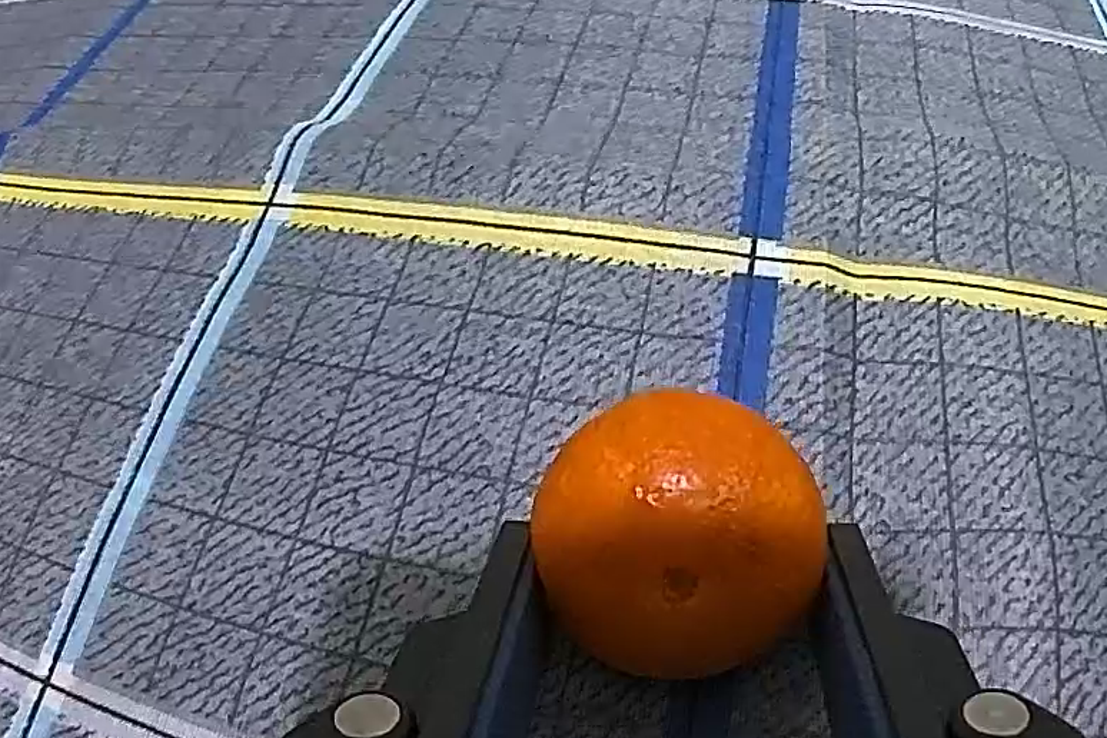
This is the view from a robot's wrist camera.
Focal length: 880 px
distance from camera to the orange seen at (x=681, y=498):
9.9 cm
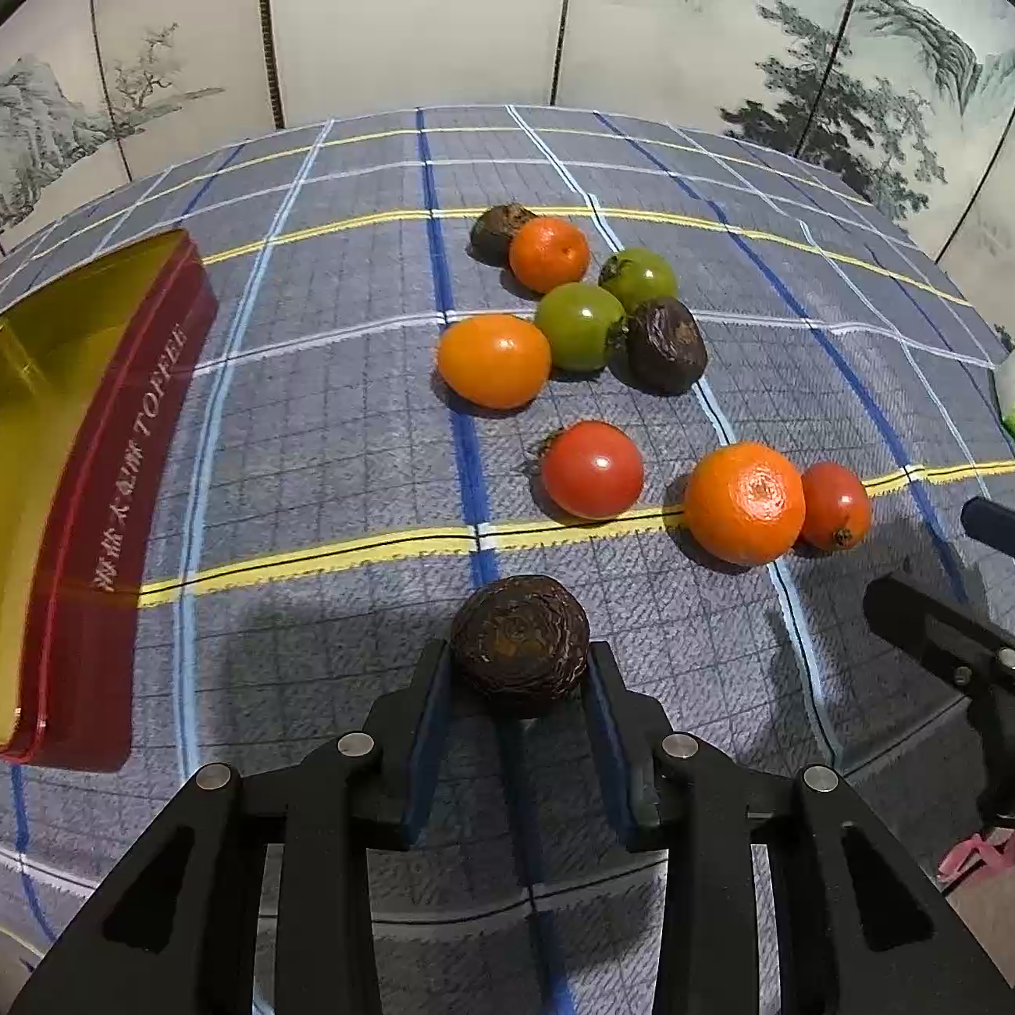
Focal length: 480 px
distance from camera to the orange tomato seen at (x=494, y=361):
15.0 cm
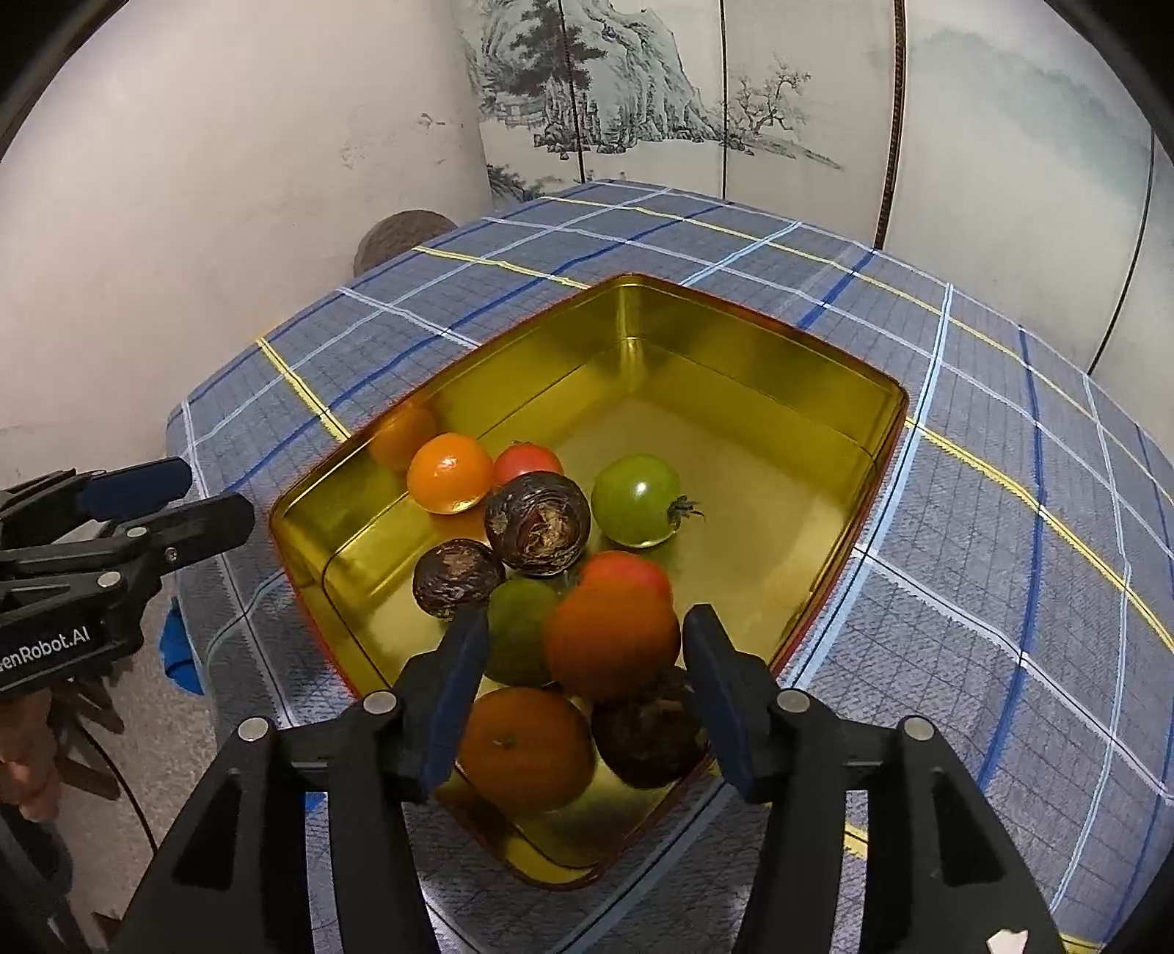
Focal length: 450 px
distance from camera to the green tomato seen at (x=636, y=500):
16.3 cm
